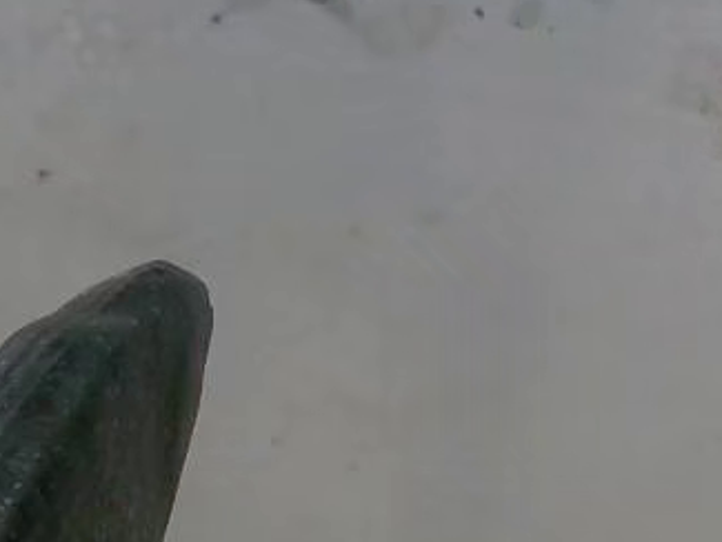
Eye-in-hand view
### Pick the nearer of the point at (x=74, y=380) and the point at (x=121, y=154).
the point at (x=74, y=380)

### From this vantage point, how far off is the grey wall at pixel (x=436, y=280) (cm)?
82.6 cm

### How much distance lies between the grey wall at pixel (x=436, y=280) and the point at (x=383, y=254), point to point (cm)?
5.5 cm

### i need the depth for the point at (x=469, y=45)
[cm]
74.6 cm

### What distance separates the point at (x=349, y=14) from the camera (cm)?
76.9 cm

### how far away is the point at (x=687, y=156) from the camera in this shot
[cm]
72.6 cm

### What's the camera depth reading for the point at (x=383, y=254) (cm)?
83.4 cm

